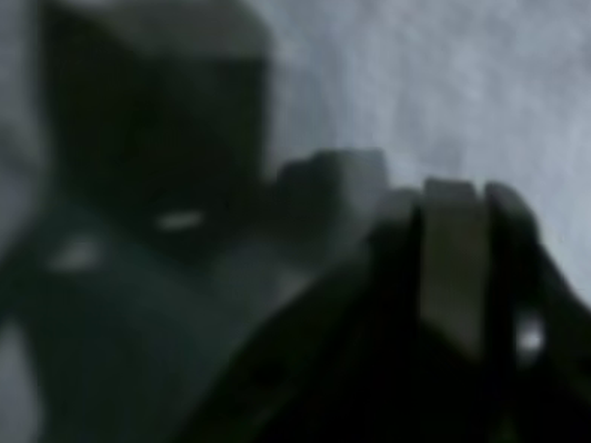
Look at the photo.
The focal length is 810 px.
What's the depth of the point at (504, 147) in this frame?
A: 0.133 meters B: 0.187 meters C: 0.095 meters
B

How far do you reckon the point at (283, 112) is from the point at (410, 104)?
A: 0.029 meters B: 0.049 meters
A

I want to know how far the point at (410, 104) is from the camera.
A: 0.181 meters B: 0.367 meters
A

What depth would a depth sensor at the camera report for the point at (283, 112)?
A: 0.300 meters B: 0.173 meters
B

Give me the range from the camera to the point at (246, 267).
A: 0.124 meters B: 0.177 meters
B

